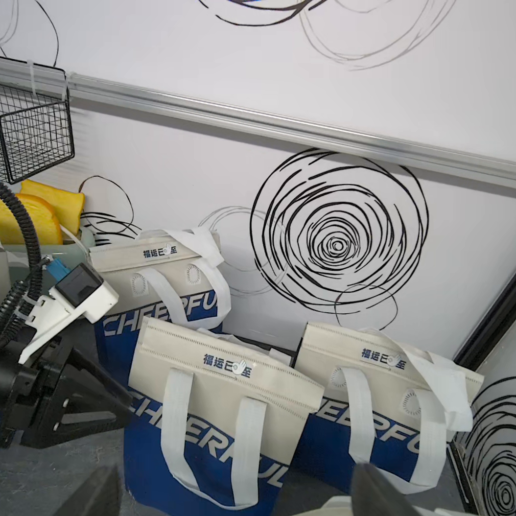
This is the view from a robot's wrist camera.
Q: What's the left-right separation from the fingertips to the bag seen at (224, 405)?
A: Close to 1.3 centimetres to the left.
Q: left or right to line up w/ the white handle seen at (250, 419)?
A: Right, that's it.
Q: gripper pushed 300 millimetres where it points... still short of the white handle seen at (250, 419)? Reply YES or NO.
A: NO
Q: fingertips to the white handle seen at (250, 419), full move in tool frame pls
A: Move the gripper 1.2 centimetres to the right, 14.7 centimetres down and 16.2 centimetres forward.
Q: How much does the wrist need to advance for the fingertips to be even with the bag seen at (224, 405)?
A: Approximately 17.4 centimetres.
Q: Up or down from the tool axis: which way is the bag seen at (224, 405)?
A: In the gripper's own frame, pointing straight at the bag seen at (224, 405) requires the gripper to move down.
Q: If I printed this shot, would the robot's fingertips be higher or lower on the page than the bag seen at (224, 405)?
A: The robot's fingertips are lower in the shot.
